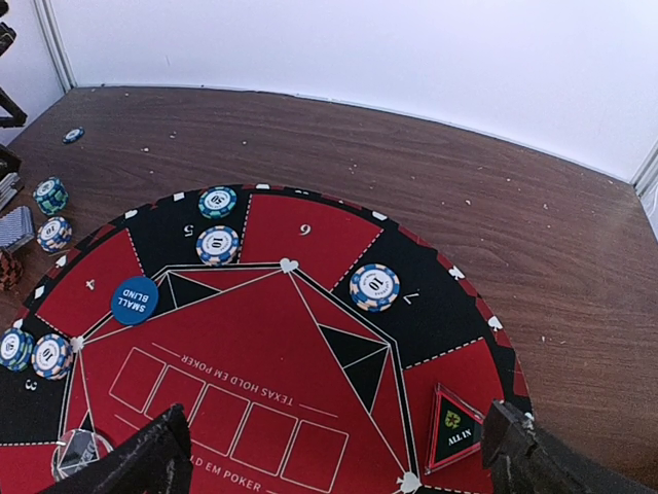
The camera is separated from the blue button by twenty-seven centimetres.
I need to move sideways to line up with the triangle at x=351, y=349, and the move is one centimetre right.
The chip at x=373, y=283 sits twenty centimetres from the gripper's fingertips.
